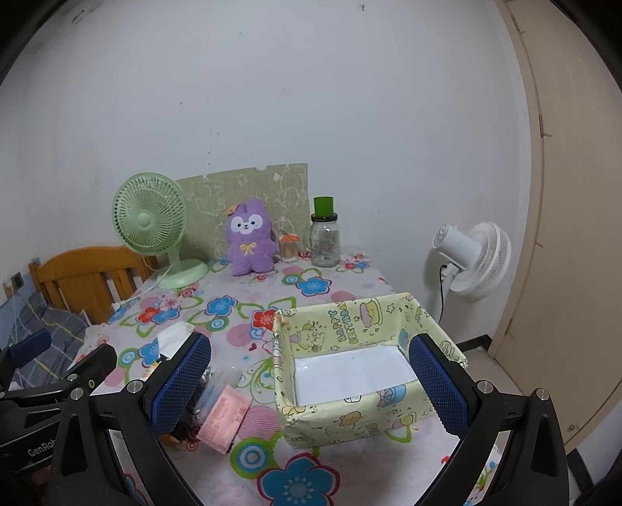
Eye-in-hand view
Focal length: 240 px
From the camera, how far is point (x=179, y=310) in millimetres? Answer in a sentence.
It's roughly 490 millimetres from the lens.
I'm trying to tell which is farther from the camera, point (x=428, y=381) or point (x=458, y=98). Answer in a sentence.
The farther one is point (x=458, y=98).
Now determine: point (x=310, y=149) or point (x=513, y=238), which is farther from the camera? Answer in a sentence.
That's point (x=513, y=238).
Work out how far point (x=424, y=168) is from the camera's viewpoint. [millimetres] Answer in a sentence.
Point (x=424, y=168) sits about 708 millimetres away.
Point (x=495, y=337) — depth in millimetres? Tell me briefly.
Approximately 1034 millimetres.
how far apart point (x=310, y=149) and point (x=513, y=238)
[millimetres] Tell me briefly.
Approximately 1032 millimetres.
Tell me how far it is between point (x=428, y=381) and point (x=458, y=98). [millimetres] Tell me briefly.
Approximately 981 millimetres.
